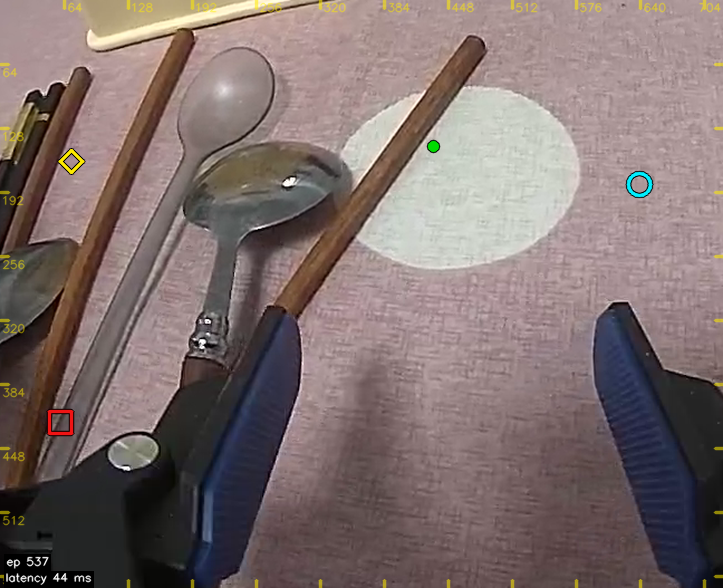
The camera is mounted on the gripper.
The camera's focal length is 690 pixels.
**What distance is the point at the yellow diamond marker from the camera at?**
The point at the yellow diamond marker sits about 0.239m away.

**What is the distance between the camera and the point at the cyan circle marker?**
The depth is 0.175m.

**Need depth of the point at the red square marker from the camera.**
The camera is 0.178m from the point at the red square marker.

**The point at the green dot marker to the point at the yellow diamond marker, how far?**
It comes to 0.137m.

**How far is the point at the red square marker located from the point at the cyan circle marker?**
Roughly 0.173m.

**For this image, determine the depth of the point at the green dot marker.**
0.200m or so.

